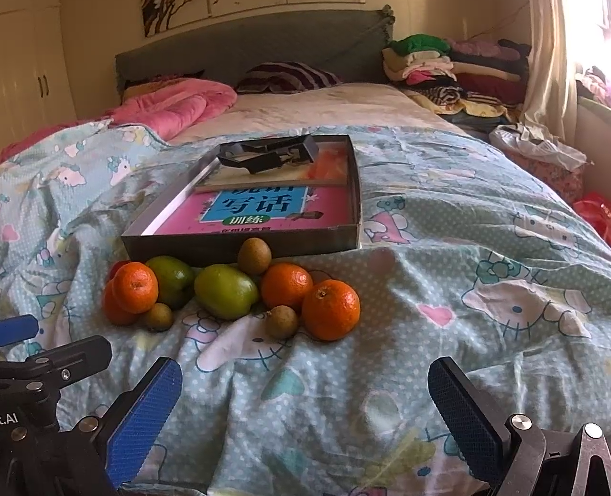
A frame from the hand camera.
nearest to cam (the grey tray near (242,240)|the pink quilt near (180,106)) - the grey tray
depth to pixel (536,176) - 105 cm
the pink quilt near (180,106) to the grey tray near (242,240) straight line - 92 cm
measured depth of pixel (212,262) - 25 cm
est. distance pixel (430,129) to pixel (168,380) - 68 cm
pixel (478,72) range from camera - 132 cm
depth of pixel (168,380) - 9 cm
